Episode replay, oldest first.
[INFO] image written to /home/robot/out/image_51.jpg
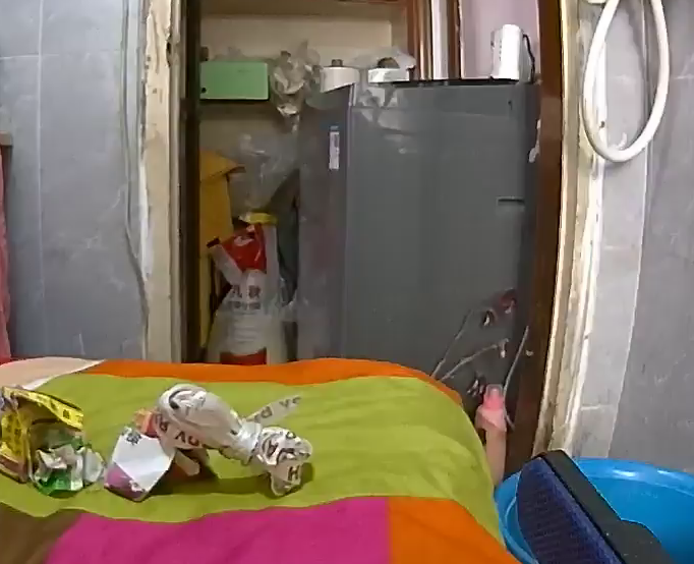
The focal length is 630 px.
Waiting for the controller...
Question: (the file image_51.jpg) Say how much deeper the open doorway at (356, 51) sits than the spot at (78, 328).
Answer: 4.3 feet.

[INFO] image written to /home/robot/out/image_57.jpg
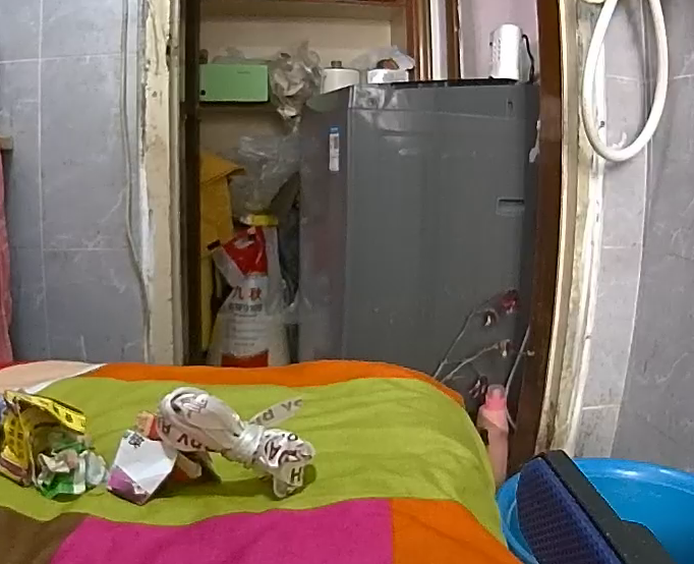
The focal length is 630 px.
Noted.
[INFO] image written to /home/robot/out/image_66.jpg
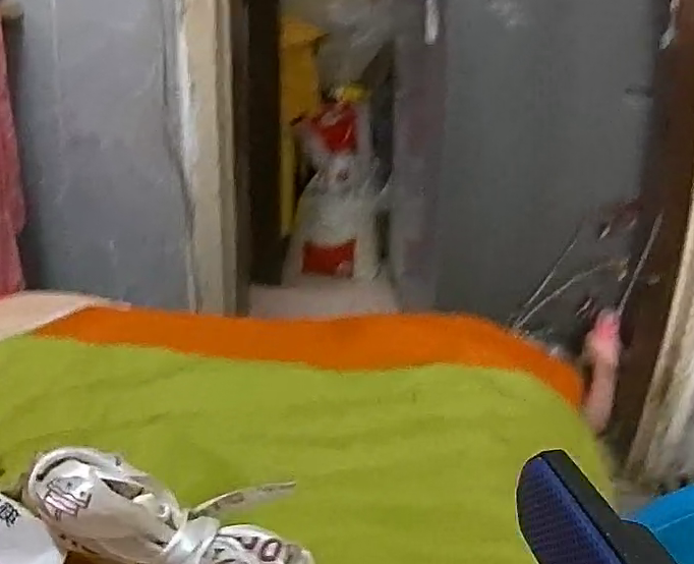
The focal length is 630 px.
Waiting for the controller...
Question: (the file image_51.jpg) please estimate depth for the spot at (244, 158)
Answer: 6.3 feet.

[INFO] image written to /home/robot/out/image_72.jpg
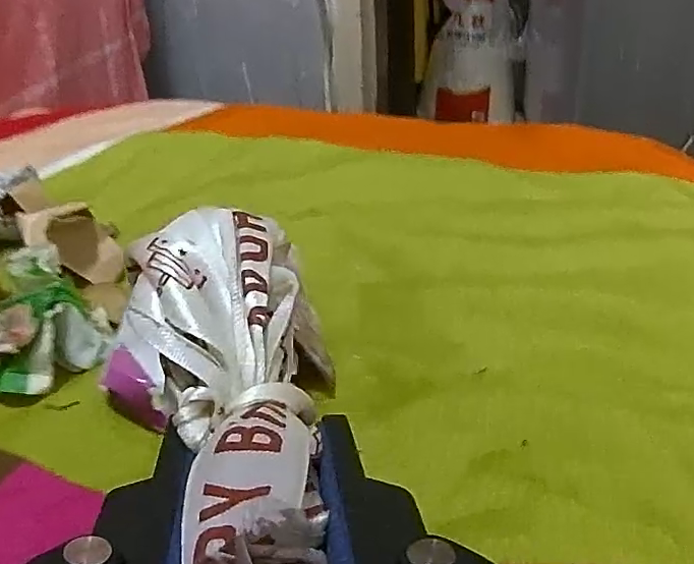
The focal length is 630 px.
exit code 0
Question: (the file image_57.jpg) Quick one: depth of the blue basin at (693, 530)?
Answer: 1.7 feet.

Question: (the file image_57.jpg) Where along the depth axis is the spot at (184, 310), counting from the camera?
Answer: 3.4 feet.

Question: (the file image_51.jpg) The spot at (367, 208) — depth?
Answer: 4.4 feet.

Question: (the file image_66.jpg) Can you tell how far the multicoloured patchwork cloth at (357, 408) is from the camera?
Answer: 1.0 feet.

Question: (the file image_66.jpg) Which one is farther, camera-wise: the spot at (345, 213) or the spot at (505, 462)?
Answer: The spot at (345, 213).

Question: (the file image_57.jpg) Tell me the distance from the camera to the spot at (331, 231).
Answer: 4.8 feet.

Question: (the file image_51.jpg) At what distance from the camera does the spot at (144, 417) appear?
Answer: 1.2 feet.

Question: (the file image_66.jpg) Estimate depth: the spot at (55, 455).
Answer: 0.6 feet.

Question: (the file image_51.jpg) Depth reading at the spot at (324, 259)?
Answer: 5.0 feet.

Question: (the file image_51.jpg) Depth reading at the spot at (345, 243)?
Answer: 4.4 feet.

